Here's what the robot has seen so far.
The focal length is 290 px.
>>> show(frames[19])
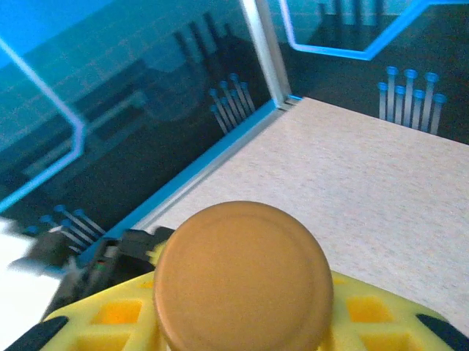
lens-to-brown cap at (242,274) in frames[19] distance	6 cm
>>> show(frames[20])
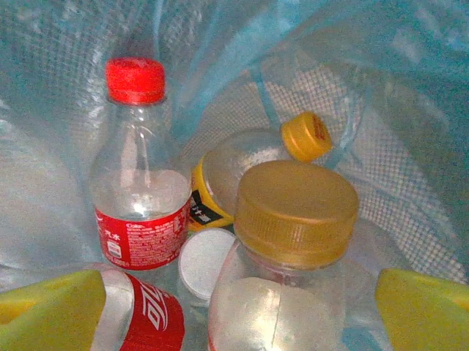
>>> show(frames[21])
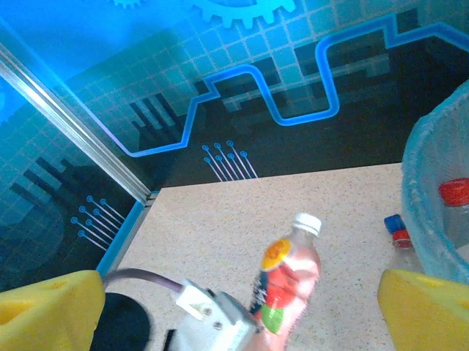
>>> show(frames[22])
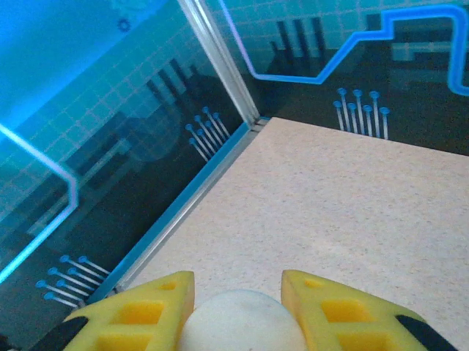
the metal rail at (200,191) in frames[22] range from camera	85 cm
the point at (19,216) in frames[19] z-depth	61 cm
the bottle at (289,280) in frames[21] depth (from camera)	26 cm
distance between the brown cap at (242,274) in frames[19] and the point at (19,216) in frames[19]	72 cm
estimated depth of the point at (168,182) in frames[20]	19 cm
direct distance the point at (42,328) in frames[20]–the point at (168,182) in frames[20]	13 cm
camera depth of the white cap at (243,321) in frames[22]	7 cm
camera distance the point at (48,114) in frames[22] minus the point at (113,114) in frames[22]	-9 cm
